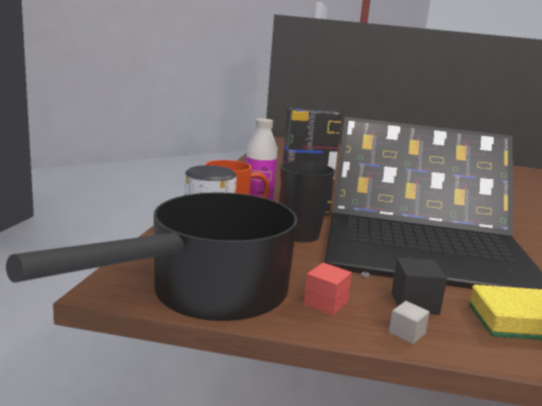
Query: Estimate depth: the cube at pixel (419, 284). Answer in a sentence.
Result: The cube at pixel (419, 284) appears at a camera distance of 55.9 cm.
Query: How far do you reckon the block at pixel (409, 322) is from the cube at pixel (419, 284)? Answer in a sentence.
Result: The vector from the block at pixel (409, 322) to the cube at pixel (419, 284) has a length of 6.7 cm.
Query: Is the spot at pixel (341, 63) or is the block at pixel (409, 322) the farther one from the camera? Answer in a sentence.
Result: Of the spot at pixel (341, 63) and the block at pixel (409, 322), the one sitting further away is the spot at pixel (341, 63).
Query: Please identify which of the spot at pixel (278, 135) and the spot at pixel (138, 222) is nearest the camera. Answer in a sentence.
Result: Of the spot at pixel (278, 135) and the spot at pixel (138, 222), the one in front from the camera's view is the spot at pixel (278, 135).
Query: Does the spot at pixel (231, 263) sit beyond the 84 cm mark from the camera? Return a boolean.
Result: false
Query: Has the spot at pixel (529, 379) got more than 20 cm of space between it and the camera? Return a boolean.
Result: true
